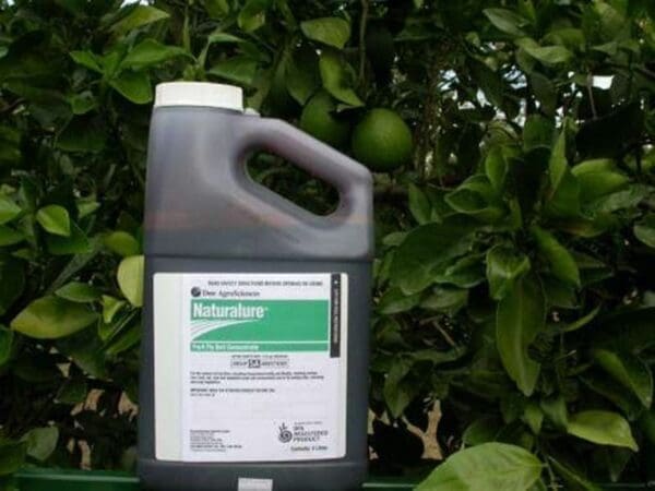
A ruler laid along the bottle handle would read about 0.4 ft.
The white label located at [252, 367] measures 0.5 ft across.
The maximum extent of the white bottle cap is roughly 0.2 ft.
